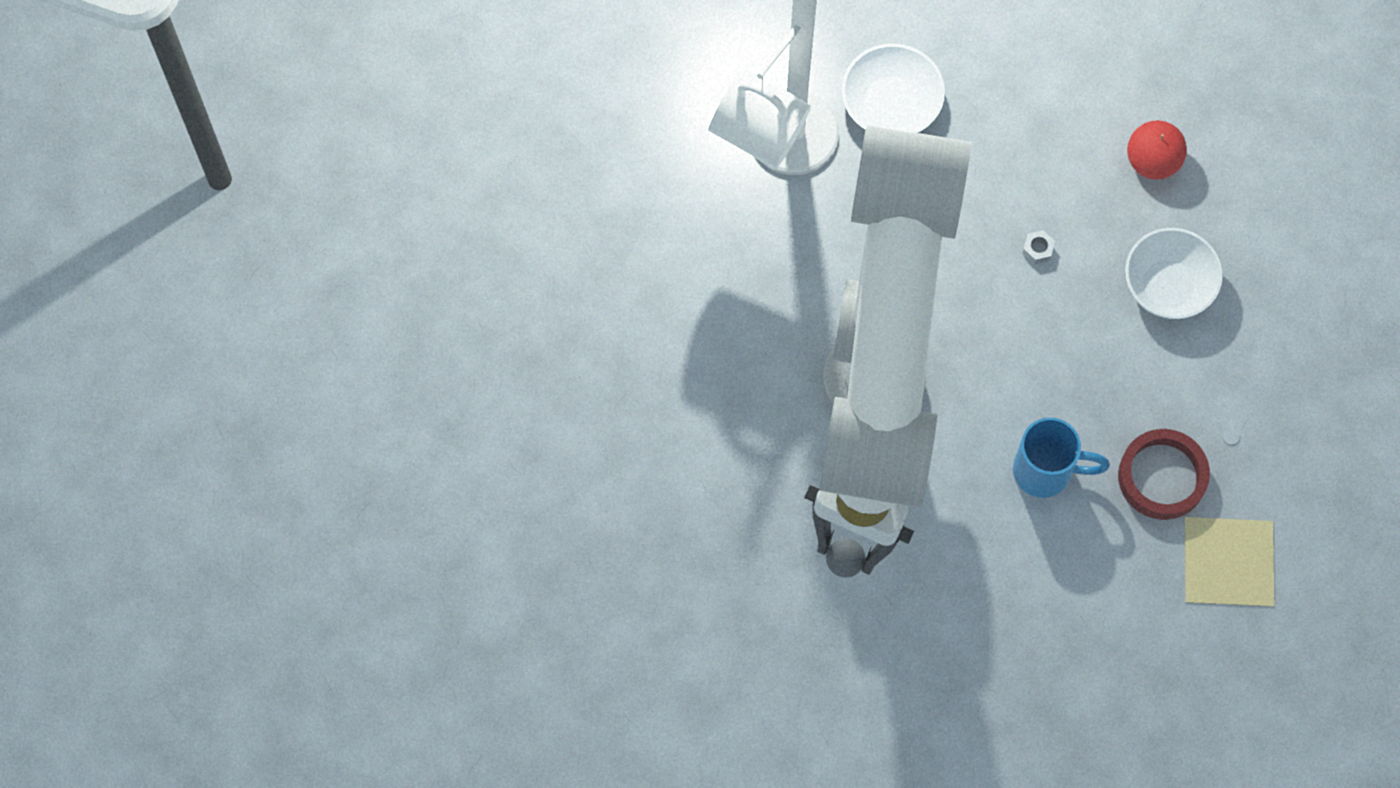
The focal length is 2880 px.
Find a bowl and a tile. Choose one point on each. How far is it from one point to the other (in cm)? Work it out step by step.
Bowl: pixel (893, 88), depth ≈ 335.8 cm
Tile: pixel (1229, 561), depth ≈ 317.7 cm
Offset across the image ≈ 64.9 cm
Depth offset = 335.8 - 317.7 = 18.1 cm
Distance = √(offset across the image² + depth offset²) = √(64.9² + 18.1²) = 67.4 cm
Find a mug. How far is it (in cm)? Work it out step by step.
Location: (759, 118)
Opposite edges: (722, 97), (795, 138)
Apparent size = √((795 - 722)² + (138 - 97)²) = 84 px
Real size ≈ 9.0 cm
Distance = focal length × real size / apparent size = 2880 × 9.0 / 84 = 308.6 cm
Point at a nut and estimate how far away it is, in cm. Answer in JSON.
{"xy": [1041, 239], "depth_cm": 329.1}
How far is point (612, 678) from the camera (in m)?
3.135
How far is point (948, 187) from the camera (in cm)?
253.7
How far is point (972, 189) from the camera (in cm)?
332.1
